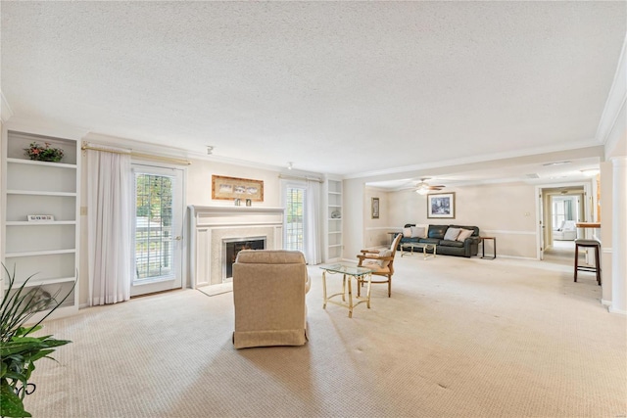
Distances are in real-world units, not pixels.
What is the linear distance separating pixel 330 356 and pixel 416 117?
2630mm

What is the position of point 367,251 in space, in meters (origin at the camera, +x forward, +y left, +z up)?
(4.65, -0.91, -0.71)

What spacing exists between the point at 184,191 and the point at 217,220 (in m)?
0.74

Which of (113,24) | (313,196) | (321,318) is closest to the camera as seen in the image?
(113,24)

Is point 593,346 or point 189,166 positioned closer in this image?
point 593,346

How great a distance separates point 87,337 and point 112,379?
3.48ft

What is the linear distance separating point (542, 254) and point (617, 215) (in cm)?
496

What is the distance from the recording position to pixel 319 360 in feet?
7.82

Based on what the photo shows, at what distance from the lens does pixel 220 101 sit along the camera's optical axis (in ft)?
8.82

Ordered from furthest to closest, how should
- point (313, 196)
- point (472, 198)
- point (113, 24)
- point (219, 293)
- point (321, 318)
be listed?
point (472, 198), point (313, 196), point (219, 293), point (321, 318), point (113, 24)

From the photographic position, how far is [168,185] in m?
4.65

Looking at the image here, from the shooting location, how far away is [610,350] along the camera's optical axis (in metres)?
2.53

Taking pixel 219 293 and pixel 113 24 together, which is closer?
pixel 113 24

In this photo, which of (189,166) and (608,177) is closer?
(608,177)

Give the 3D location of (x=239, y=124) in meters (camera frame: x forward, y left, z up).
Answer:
(3.38, 0.90, 1.03)

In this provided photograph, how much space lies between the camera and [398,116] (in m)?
3.09

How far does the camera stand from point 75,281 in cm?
333

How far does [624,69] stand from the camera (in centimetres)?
203

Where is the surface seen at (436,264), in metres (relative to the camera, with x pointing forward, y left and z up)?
(6.82, -3.03, -1.38)

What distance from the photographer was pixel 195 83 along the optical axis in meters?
2.33

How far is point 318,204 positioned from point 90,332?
504cm

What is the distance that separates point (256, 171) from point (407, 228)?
19.1 ft

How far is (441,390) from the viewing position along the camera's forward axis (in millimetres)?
1981
